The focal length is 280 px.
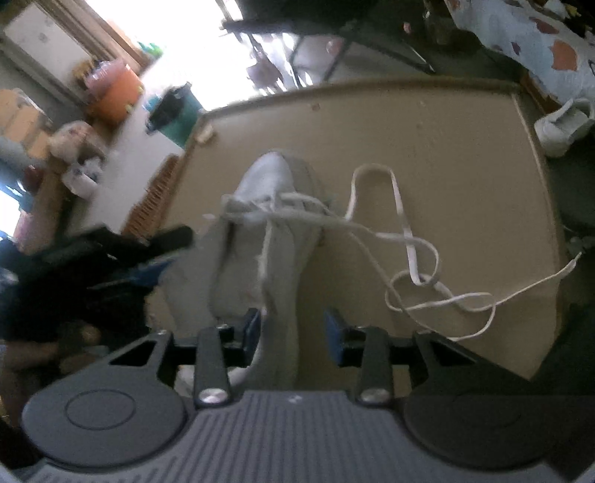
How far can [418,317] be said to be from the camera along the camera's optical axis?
192mm

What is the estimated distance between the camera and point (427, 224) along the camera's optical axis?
215 millimetres

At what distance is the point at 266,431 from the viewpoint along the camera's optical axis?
4.5 cm

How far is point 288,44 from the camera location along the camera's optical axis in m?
1.296

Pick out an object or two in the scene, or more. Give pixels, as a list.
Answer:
- loose lace (409,256)

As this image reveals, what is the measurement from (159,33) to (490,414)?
12.066ft

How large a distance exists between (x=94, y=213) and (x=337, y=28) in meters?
1.649

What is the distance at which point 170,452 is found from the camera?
0.036 metres

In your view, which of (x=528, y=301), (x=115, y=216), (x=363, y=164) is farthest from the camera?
(x=115, y=216)

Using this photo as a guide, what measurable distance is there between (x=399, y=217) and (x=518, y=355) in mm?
156

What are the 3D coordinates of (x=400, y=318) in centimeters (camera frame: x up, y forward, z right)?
(-5.3, 19.7, 8.0)

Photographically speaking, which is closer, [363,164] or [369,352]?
[369,352]

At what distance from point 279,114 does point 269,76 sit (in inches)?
43.55

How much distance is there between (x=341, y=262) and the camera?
231mm

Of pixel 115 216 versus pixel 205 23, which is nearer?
pixel 115 216

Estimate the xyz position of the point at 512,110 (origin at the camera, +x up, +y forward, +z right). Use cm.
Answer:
(15.9, 21.2, 24.8)

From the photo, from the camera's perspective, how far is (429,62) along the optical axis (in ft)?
2.776

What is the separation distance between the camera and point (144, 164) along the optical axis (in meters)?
1.326
